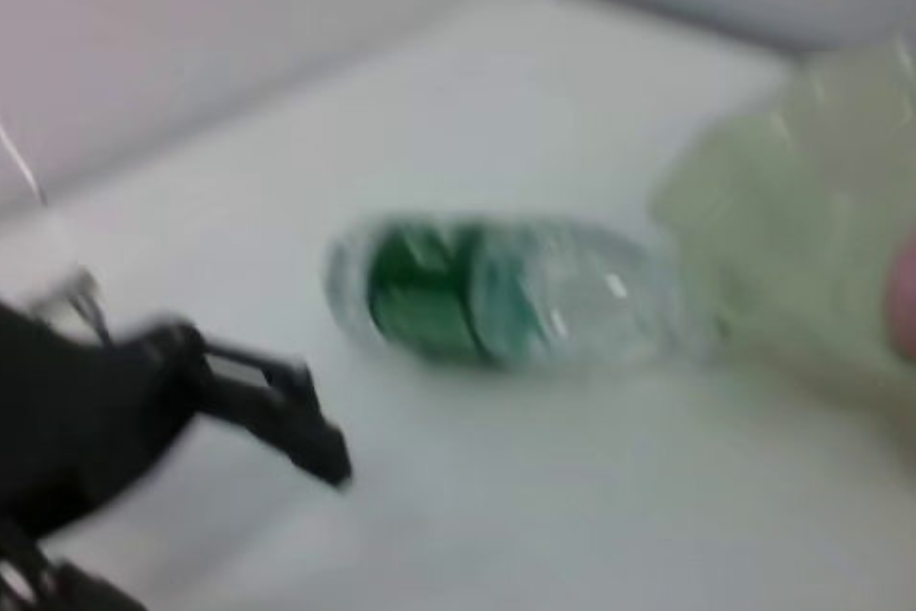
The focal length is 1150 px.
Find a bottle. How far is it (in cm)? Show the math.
Pixel: (524, 292)
Endpoints: (503, 366), (506, 221)
Apparent span = √((506 - 503)² + (366 - 221)²) = 145 px
Actual span ≈ 5.9 cm
Depth = focal length × actual span / apparent span = 1150 × 5.9 / 145 = 46.8 cm
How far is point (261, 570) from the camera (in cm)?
43.2
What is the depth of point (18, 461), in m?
0.32
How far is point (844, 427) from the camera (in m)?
0.41
